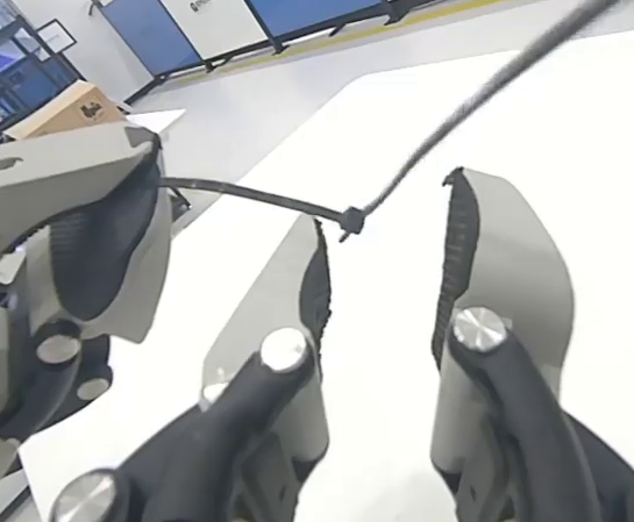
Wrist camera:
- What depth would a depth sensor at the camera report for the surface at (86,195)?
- Around 0.128 m.
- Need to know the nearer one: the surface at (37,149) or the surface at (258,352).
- The surface at (258,352), I think.
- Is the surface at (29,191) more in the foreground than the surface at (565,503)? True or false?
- False.
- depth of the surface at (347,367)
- The surface at (347,367) sits about 0.340 m away.
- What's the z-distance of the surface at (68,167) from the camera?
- Close to 0.124 m.
